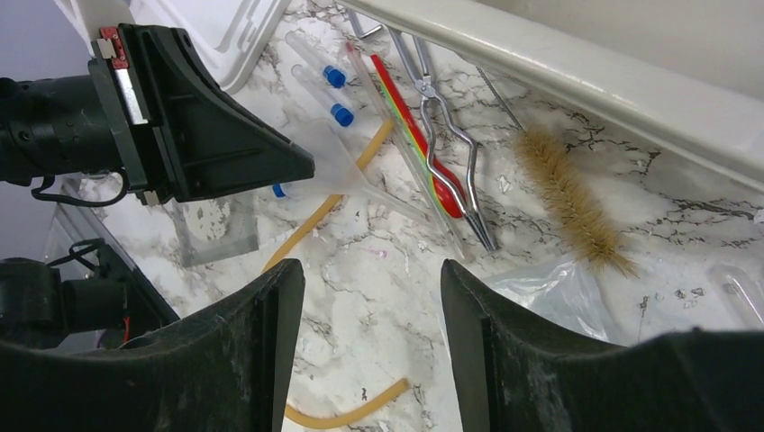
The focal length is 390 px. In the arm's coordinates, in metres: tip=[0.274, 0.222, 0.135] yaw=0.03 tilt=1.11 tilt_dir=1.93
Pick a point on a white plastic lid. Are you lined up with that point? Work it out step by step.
White plastic lid: at (229, 26)
Going straight down, the gripper lands at: (479, 269)
Offset right in the picture ≈ -0.241 m
Offset up in the picture ≈ 0.246 m
Picture right, in the arm's axes = (cos(yaw), sin(yaw)) = (cos(0.03), sin(0.03)) = (1.000, 0.030)
Picture up, in the arm's axes = (-sin(yaw), cos(yaw)) = (-0.030, 1.000)
Move = offset right × picture right + offset up × picture up = -0.241 × (1.000, 0.030) + 0.246 × (-0.030, 1.000) = (-0.248, 0.239) m
New position = tip + move = (0.274, 0.222) + (-0.248, 0.239) = (0.026, 0.461) m
Distance to move = √((-0.248)² + 0.239²) = 0.344 m
Lined up (within 0.02 m)? 0.344 ≥ 0.02, so no
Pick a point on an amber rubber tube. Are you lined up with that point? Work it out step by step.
Amber rubber tube: at (396, 387)
Going straight down, the gripper lands at: (479, 269)
Offset right in the picture ≈ -0.064 m
Offset up in the picture ≈ -0.082 m
Picture right, in the arm's axes = (cos(yaw), sin(yaw)) = (cos(0.03), sin(0.03)) = (1.000, 0.030)
Picture up, in the arm's axes = (-sin(yaw), cos(yaw)) = (-0.030, 1.000)
Move = offset right × picture right + offset up × picture up = -0.064 × (1.000, 0.030) + (-0.082) × (-0.030, 1.000) = (-0.062, -0.084) m
New position = tip + move = (0.274, 0.222) + (-0.062, -0.084) = (0.212, 0.138) m
Distance to move = √((-0.062)² + (-0.084)²) = 0.104 m
Lined up (within 0.02 m)? 0.104 ≥ 0.02, so no
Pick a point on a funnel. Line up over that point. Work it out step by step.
Funnel: at (338, 179)
Going straight down, the gripper lands at: (479, 269)
Offset right in the picture ≈ -0.115 m
Offset up in the picture ≈ 0.074 m
Picture right, in the arm's axes = (cos(yaw), sin(yaw)) = (cos(0.03), sin(0.03)) = (1.000, 0.030)
Picture up, in the arm's axes = (-sin(yaw), cos(yaw)) = (-0.030, 1.000)
Move = offset right × picture right + offset up × picture up = -0.115 × (1.000, 0.030) + 0.074 × (-0.030, 1.000) = (-0.117, 0.071) m
New position = tip + move = (0.274, 0.222) + (-0.117, 0.071) = (0.157, 0.293) m
Distance to move = √((-0.117)² + 0.071²) = 0.137 m
Lined up before the move (within 0.02 m)? 0.137 ≥ 0.02, so no
